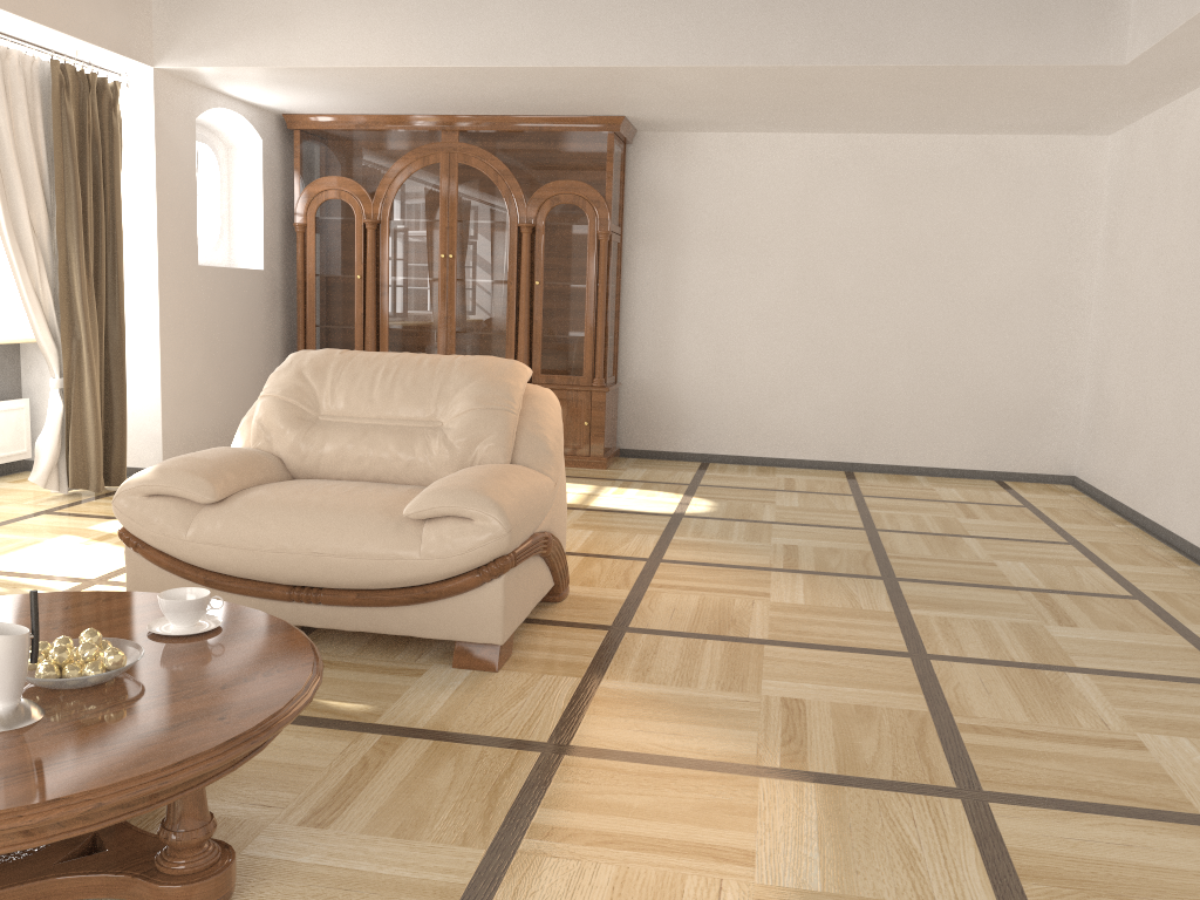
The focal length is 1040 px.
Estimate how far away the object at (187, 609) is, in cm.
220.8
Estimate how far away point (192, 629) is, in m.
2.209
